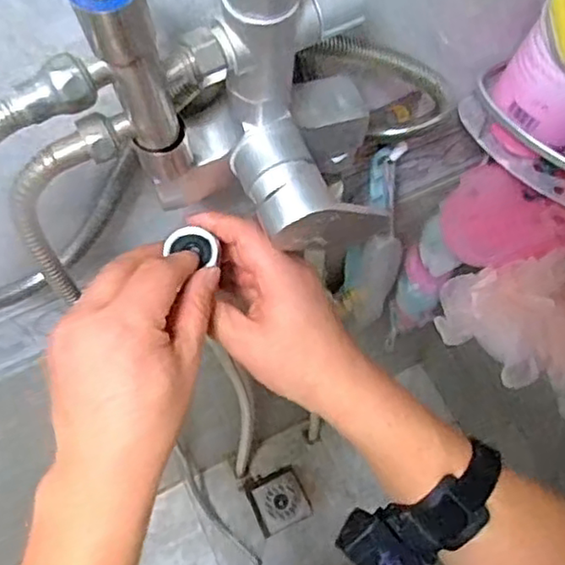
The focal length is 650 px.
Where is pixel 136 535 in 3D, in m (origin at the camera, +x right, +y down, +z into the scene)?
(-0.070, 0.122, 0.320)

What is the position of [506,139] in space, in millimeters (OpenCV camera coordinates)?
(170, -108, 488)

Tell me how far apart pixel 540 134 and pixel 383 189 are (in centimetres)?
14.2

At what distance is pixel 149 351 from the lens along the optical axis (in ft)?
1.05

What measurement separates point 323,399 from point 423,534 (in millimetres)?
105

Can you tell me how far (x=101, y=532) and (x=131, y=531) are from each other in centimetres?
1.4

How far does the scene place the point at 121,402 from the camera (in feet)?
1.04

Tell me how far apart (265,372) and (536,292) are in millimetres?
256

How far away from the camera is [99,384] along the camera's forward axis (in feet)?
1.04

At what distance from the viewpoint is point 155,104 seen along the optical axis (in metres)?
0.30

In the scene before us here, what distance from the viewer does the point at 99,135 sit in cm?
30.2

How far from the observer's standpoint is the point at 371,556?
39.7 centimetres

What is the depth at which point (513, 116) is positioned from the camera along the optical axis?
46.7cm

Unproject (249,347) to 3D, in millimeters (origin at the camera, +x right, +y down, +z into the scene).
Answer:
(-19, 39, 388)

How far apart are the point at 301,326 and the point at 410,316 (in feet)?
1.57

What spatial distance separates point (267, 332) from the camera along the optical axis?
38.3 centimetres

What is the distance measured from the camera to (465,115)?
509mm
